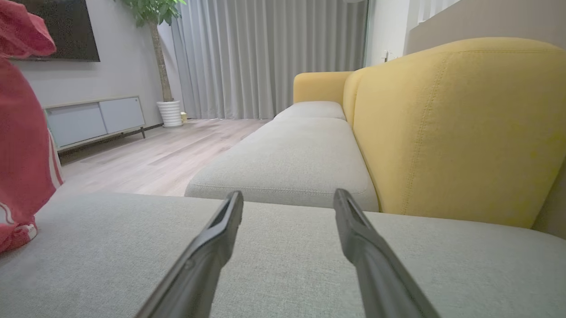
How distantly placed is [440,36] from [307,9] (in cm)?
280.3

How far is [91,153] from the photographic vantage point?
2242mm

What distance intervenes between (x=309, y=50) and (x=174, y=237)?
12.040 ft

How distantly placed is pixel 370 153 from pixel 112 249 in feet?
2.514

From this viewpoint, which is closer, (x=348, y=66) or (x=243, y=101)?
(x=348, y=66)

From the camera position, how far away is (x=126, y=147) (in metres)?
2.408

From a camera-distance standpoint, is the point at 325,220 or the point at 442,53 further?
the point at 442,53

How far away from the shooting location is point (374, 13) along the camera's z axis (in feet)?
9.165

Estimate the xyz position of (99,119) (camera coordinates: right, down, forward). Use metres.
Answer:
(-1.794, -0.388, 2.216)

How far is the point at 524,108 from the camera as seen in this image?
385mm

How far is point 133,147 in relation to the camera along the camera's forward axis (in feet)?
7.872

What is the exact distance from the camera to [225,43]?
372.4cm

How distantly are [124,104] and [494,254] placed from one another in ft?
10.061

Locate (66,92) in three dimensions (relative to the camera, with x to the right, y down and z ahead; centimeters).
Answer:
(-216.7, -66.6, 225.3)

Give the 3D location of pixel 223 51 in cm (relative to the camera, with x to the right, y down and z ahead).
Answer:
(-95.8, -172.2, 376.6)

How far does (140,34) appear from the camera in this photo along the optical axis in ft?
10.370

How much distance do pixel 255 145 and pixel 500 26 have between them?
0.856 m

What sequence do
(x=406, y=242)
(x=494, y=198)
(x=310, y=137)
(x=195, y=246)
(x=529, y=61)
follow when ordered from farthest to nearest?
(x=310, y=137), (x=494, y=198), (x=529, y=61), (x=406, y=242), (x=195, y=246)

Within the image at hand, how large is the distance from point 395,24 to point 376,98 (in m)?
1.420

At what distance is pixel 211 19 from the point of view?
3667 mm

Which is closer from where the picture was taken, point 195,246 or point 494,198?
point 195,246

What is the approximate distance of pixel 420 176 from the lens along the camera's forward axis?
47.4 cm

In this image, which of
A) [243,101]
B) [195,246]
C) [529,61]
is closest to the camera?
[195,246]
